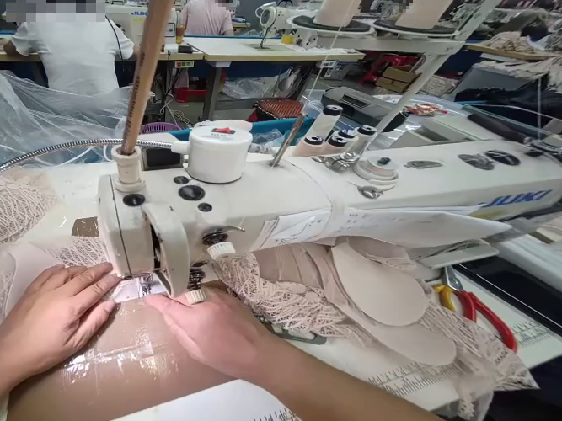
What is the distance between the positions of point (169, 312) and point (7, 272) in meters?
0.18

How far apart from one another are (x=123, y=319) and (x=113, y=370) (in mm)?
56

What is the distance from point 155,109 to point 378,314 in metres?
1.95

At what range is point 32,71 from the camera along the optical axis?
94.5 cm

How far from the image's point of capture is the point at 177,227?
108 millimetres

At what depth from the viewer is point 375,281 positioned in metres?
0.38

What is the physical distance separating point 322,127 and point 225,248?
0.44 metres

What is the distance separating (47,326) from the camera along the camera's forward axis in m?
0.19

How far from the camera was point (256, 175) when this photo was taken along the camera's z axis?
19.7cm

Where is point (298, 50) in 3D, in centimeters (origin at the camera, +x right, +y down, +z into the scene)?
(10.0, -120.4, 153.8)

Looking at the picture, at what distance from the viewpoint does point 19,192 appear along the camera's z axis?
285 mm

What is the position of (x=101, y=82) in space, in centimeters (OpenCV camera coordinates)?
(-63.3, -62.9, 76.9)

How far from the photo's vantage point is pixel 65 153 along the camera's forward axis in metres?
0.36

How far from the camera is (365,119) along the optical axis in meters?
0.77

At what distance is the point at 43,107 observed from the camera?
36.4 centimetres

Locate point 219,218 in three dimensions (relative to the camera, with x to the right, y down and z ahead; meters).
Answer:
(-0.037, 0.007, 0.159)
